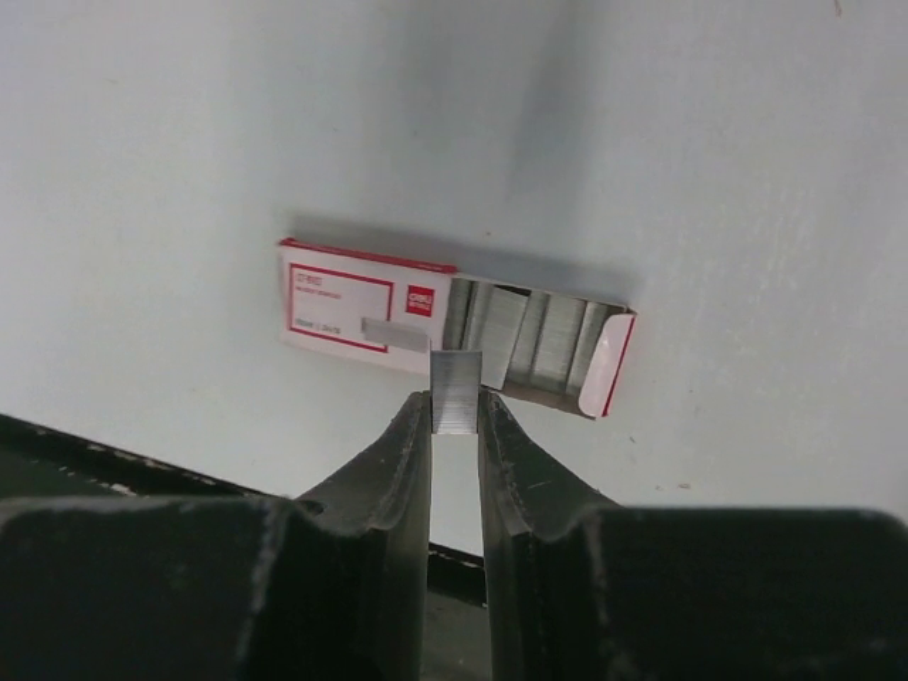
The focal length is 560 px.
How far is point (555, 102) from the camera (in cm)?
16.8
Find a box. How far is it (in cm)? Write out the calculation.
Location: (554, 348)
Edges: (282, 284), (620, 365)
Size in the image = sqrt((620 - 282)^2 + (365 - 284)^2) = 348 px
True size ≈ 12.2 cm
Distance from the camera = focal length * true size / size in the image = 560 * 12.2 / 348 = 19.6 cm
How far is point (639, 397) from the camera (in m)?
0.187
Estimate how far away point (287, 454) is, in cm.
23.9
